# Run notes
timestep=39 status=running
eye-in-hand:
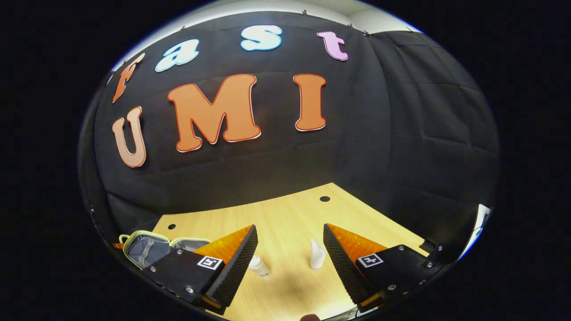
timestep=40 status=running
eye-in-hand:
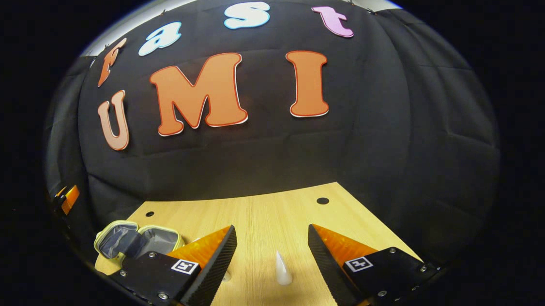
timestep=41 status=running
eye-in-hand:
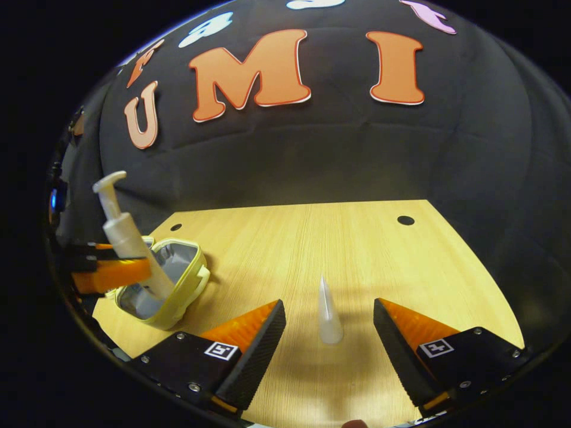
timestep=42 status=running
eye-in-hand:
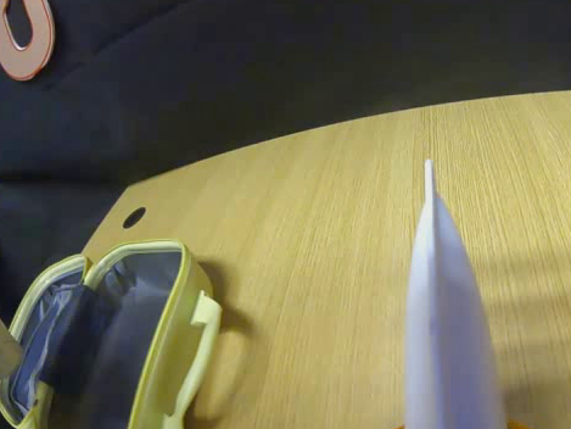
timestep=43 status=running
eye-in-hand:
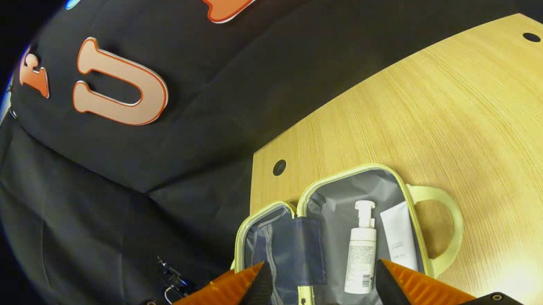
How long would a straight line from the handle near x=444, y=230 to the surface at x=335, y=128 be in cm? Approx. 38.9 centimetres
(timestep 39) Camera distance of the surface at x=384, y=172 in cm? Approx. 72.4 centimetres
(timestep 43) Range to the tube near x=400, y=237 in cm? Approx. 26.6 centimetres
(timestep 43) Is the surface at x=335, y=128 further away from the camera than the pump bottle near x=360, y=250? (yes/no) Yes
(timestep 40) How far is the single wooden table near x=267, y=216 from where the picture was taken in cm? Approx. 52.7 centimetres
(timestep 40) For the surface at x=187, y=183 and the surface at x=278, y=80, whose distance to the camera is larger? The surface at x=187, y=183
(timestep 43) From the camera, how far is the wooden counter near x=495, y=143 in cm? Approx. 23.2 centimetres
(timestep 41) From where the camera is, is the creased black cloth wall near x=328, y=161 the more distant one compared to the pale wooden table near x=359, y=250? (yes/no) Yes
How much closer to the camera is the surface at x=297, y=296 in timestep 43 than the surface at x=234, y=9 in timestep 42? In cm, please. 10.1 centimetres
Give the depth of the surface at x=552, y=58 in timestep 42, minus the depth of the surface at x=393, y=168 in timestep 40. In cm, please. -16.6 centimetres
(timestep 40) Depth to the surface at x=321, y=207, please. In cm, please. Approx. 53.6 centimetres
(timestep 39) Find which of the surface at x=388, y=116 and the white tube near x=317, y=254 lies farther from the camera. The surface at x=388, y=116
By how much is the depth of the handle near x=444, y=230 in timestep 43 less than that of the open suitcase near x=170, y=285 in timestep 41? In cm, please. 5.9 centimetres
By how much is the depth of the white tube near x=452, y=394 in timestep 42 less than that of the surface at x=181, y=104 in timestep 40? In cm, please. 38.3 centimetres
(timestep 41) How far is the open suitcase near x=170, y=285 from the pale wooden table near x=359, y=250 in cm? Approx. 42.1 centimetres
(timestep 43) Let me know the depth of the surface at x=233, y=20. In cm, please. Approx. 34.6 centimetres
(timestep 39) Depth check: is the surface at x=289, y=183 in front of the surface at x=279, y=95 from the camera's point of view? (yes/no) No
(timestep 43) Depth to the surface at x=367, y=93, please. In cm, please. Approx. 52.5 centimetres
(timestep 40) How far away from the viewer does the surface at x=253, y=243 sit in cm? Approx. 39.7 centimetres
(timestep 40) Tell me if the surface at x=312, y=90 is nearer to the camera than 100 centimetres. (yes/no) Yes
